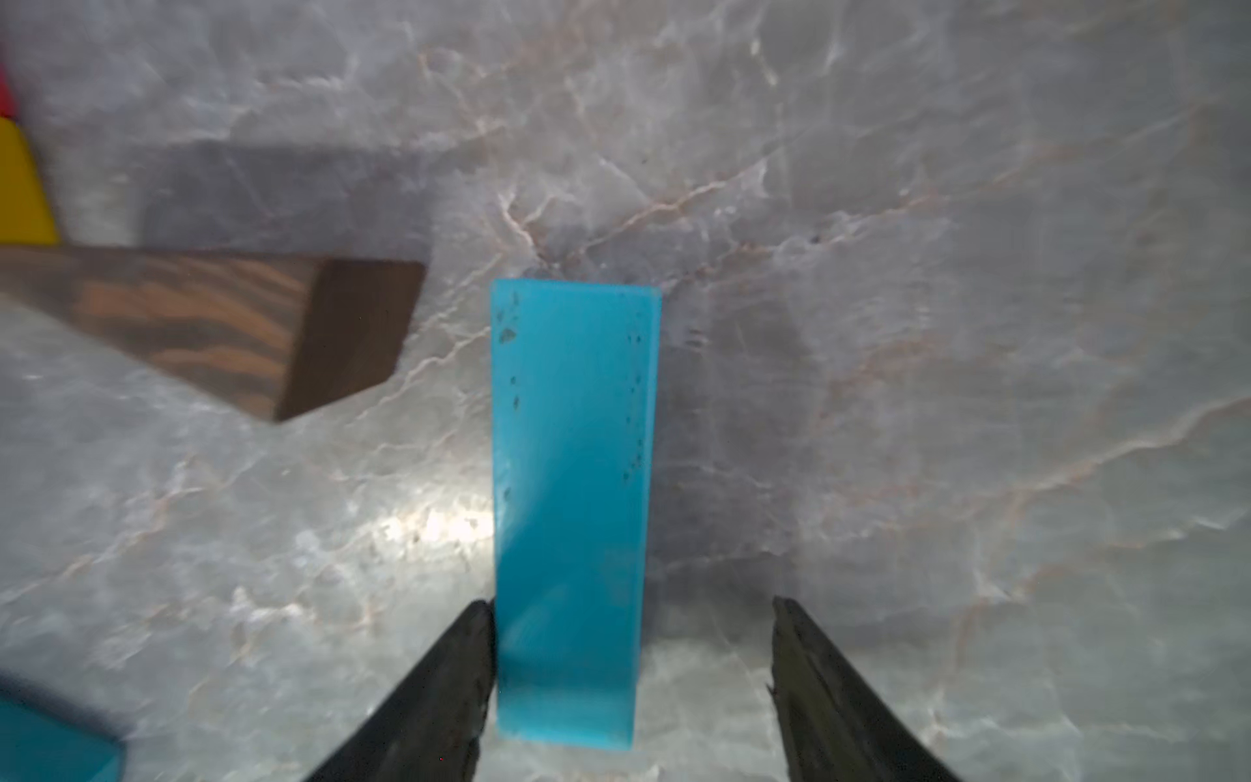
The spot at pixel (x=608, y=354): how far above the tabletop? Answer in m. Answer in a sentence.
It's 0.016 m up.
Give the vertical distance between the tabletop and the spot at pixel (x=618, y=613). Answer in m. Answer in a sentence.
It's 0.017 m up.
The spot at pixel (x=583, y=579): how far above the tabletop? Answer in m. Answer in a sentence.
It's 0.017 m up.
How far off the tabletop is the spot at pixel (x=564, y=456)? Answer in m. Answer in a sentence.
Its height is 0.016 m.
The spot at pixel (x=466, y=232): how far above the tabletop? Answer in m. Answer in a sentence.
Its height is 0.000 m.
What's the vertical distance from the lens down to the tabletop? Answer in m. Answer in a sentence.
It's 0.091 m up.
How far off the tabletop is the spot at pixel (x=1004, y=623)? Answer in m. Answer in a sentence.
Its height is 0.000 m.
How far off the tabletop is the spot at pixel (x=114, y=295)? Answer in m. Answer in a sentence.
Its height is 0.026 m.
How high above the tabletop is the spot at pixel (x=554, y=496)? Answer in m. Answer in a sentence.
It's 0.016 m up.
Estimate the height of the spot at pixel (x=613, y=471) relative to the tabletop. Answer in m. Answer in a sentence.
It's 0.017 m up.
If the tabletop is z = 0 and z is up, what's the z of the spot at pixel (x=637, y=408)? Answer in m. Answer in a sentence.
It's 0.016 m up.
